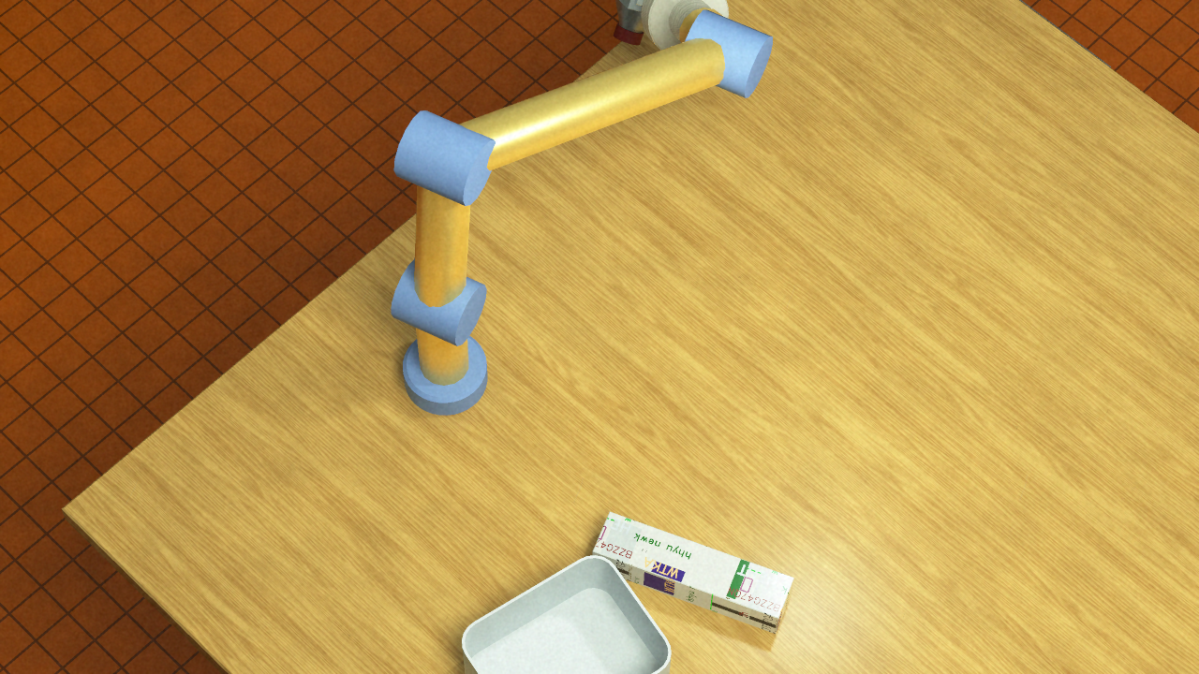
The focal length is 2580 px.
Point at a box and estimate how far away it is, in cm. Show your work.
Pixel: (695, 572)
Endpoints: (599, 538), (786, 606)
Size in pixels = sqrt((786 - 599)**2 + (606 - 538)**2) = 199 px
True size ~ 19.1 cm
Depth = focal length * true size / size in pixels = 2580 * 19.1 / 199 = 247.6 cm
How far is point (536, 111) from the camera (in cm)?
232.9
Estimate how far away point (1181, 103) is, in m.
3.83
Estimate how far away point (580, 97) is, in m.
2.35
